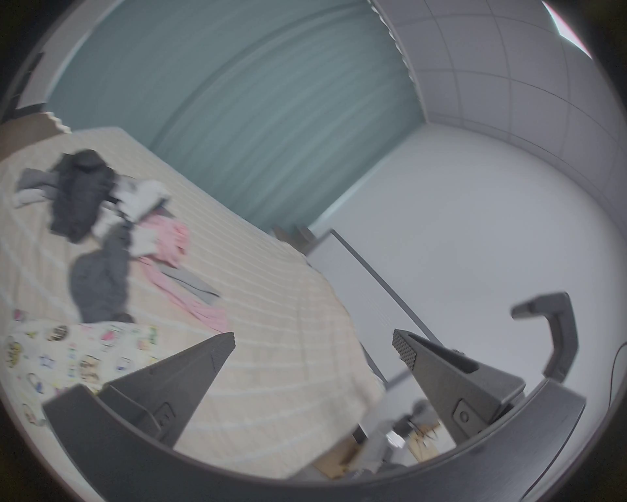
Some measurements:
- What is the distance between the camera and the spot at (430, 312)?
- About 37.9 in from the camera.
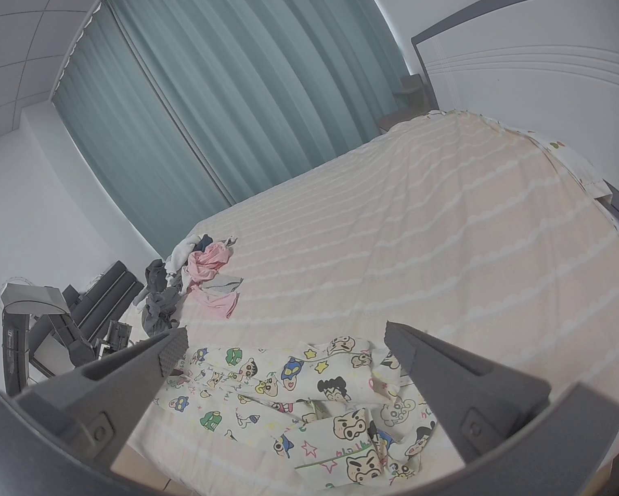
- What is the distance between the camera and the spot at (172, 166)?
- About 63.6 in from the camera.
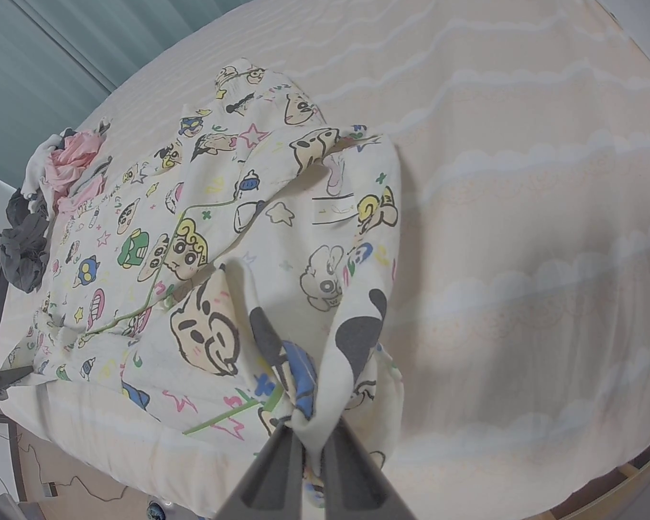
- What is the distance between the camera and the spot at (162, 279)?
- About 7.4 in from the camera.
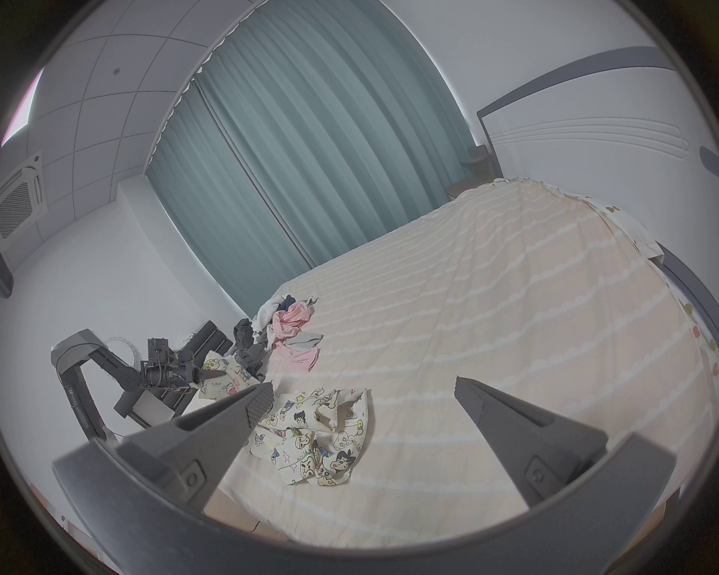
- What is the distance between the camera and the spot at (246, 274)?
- About 86.5 in from the camera.
